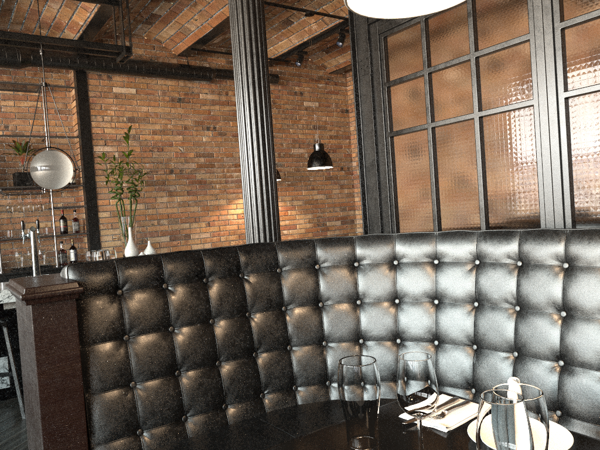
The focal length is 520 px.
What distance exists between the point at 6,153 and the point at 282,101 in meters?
3.72

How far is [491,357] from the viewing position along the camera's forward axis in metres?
2.05

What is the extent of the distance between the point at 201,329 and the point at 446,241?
1.10m

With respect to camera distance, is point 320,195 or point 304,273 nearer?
point 304,273

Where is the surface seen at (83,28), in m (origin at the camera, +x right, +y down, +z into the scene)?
(-2.36, -2.15, 5.67)

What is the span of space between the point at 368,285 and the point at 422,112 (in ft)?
3.79

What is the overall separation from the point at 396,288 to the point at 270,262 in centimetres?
58

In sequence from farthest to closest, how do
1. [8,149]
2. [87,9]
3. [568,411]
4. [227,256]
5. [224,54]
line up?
[224,54] → [8,149] → [87,9] → [227,256] → [568,411]

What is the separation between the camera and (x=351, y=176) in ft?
27.9

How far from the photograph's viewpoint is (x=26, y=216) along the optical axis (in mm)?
6146

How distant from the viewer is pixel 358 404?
1.23 m

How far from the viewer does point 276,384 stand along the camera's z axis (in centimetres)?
225

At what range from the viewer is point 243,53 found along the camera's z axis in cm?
285

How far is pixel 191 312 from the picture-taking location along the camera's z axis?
2.12 meters

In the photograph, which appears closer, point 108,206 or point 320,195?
point 108,206

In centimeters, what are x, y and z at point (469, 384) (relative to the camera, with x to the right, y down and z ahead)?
(69, 65, 212)

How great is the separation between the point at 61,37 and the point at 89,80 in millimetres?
569

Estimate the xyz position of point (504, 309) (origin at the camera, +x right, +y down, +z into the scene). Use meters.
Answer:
(0.80, 0.33, 2.04)

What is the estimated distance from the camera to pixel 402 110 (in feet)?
10.1

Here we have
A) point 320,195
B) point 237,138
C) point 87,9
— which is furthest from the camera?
point 320,195

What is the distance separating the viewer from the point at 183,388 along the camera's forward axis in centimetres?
204

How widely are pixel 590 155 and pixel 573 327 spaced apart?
822mm

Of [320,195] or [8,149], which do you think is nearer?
[8,149]
